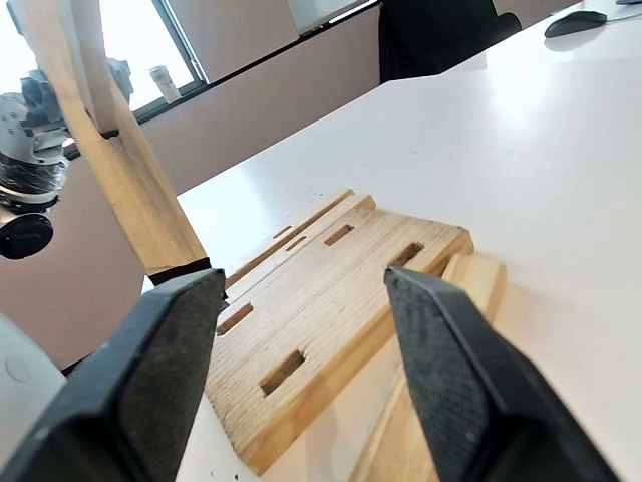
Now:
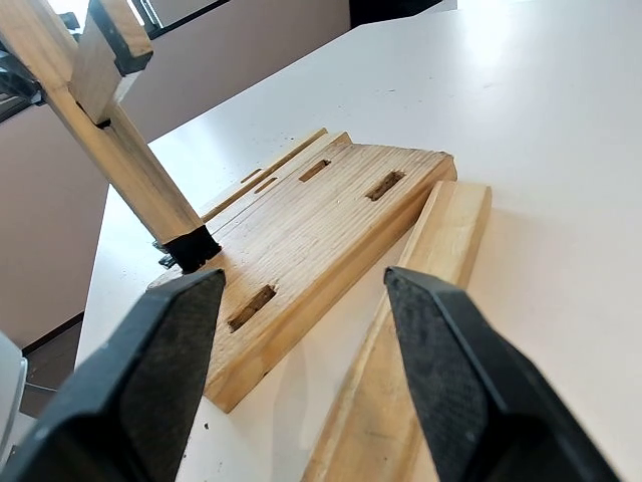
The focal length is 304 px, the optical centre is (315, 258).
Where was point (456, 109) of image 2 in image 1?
[479, 176]
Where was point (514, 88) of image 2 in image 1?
[535, 157]
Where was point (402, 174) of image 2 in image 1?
[422, 245]
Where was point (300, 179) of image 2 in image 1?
[325, 242]
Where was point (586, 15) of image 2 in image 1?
[610, 80]
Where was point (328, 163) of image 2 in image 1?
[351, 228]
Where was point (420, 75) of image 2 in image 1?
[445, 137]
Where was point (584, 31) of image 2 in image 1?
[607, 98]
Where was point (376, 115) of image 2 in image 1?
[402, 176]
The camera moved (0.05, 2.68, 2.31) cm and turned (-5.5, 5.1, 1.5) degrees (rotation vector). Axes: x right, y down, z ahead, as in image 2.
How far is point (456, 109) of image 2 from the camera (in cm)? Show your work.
In image 1: (479, 176)
Lens distortion: small
Corrected for the turn = (479, 176) rotated by (5.5, -5.1, -1.5) degrees = (447, 144)
Parallax in y = 144 - 109 = 35 px
Pixels from centre = 144 - 258 = -114 px
Depth = (focal length * move down - pixels from centre * move ahead) / parallax = (304 * 2.68 - (-114) * 2.31) / 35 = (814.72 - (-263.34)) / 35 = 1078.06 / 35 = 30.8 cm
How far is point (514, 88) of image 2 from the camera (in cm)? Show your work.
In image 1: (535, 157)
Lens distortion: small
Corrected for the turn = (535, 157) rotated by (5.5, -5.1, -1.5) degrees = (500, 125)
Parallax in y = 125 - 88 = 37 px
Pixels from centre = 125 - 258 = -133 px
Depth = (focal length * move down - pixels from centre * move ahead) / parallax = (304 * 2.68 - (-133) * 2.31) / 37 = (814.72 - (-307.23)) / 37 = 1121.95 / 37 = 30.3 cm
